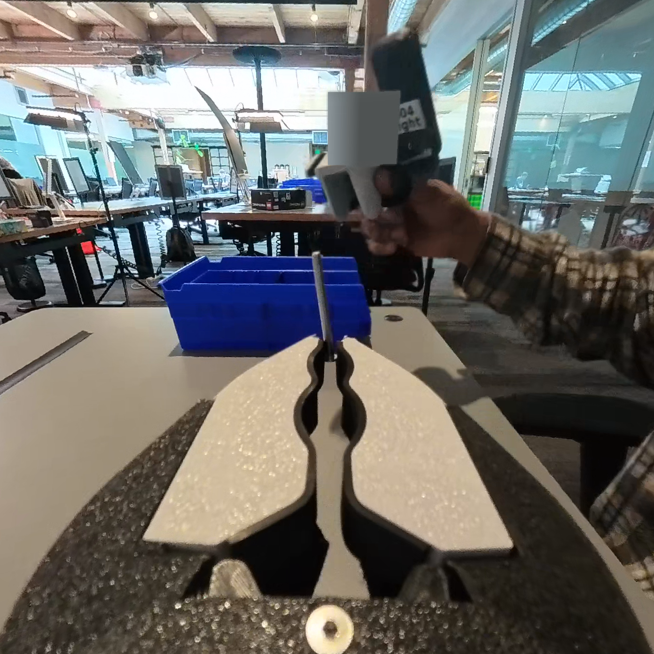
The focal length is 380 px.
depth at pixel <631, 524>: 31.3 centimeters
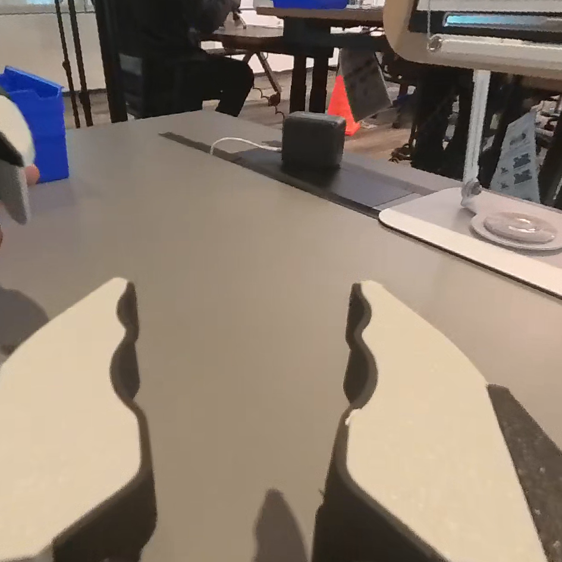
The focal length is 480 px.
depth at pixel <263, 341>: 31.7 centimeters
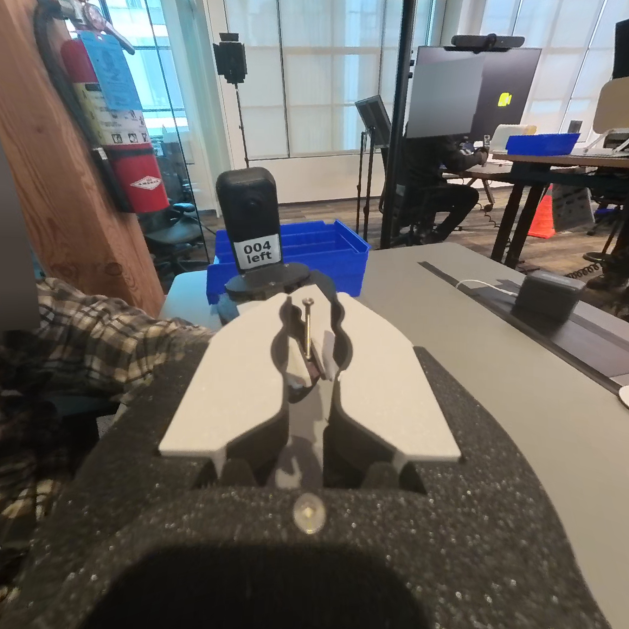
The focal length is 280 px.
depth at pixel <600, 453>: 27.7 centimeters
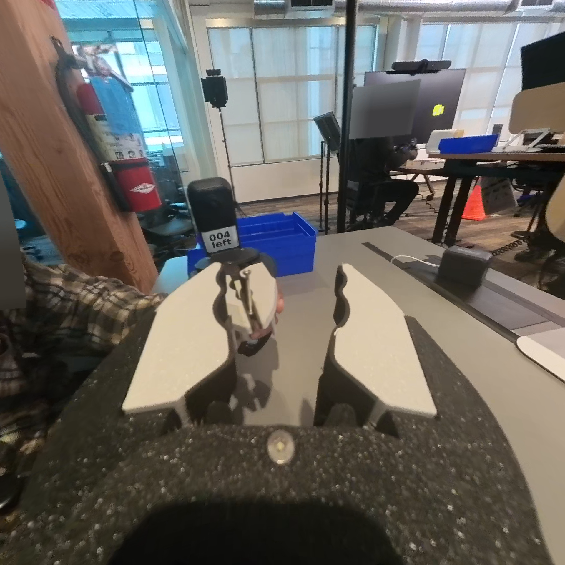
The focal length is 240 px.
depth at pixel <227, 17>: 358.3 centimeters
